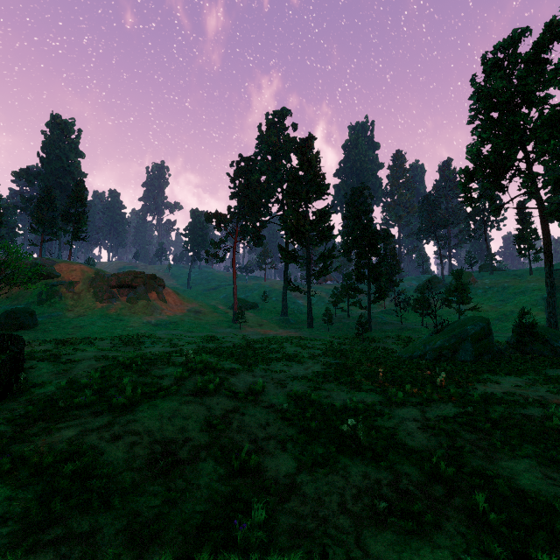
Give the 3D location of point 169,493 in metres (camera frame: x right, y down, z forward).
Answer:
(-1.95, 3.78, 4.94)

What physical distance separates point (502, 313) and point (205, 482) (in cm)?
5428

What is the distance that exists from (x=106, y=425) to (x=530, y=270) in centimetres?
7814

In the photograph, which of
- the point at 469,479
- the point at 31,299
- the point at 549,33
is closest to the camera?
the point at 469,479

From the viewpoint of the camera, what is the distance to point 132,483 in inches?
195

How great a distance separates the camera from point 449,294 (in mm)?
39719

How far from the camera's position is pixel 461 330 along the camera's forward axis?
20344mm

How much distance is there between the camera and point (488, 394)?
11.7 metres

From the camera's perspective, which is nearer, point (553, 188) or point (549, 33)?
point (549, 33)

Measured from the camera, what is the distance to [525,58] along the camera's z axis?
67.9 feet

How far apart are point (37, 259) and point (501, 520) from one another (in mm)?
64681

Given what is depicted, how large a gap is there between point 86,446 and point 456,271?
45.1m

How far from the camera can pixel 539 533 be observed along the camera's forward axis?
438 centimetres

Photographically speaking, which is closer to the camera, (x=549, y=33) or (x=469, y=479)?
(x=469, y=479)

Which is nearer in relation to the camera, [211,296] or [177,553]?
[177,553]

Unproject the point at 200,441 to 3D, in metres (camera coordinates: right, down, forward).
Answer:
(-1.88, 3.83, 6.65)

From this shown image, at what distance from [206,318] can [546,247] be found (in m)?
44.9

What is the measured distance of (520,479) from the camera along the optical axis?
232 inches

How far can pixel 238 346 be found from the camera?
29.1 metres

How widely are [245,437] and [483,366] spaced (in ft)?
56.3

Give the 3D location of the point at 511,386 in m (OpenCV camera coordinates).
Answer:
(10.67, 4.90, 12.91)

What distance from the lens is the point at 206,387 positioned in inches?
364

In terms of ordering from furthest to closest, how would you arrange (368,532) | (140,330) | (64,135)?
(64,135), (140,330), (368,532)
